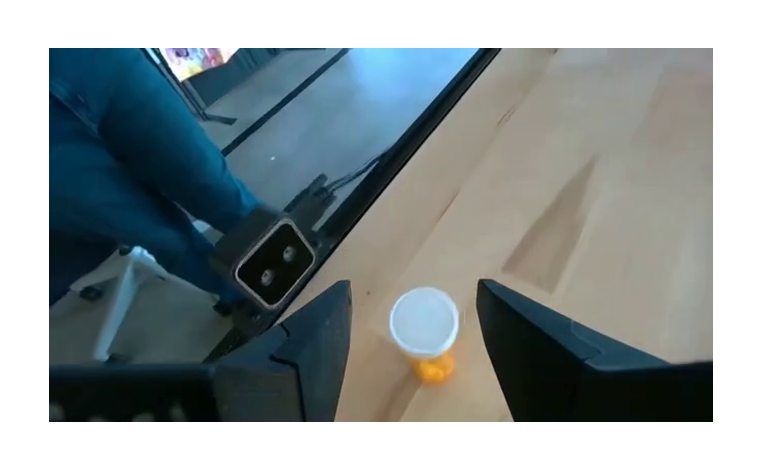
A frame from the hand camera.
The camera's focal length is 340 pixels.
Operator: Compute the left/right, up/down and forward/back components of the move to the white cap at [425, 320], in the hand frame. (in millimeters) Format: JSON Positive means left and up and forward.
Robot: {"left_mm": -4, "up_mm": -21, "forward_mm": 14}
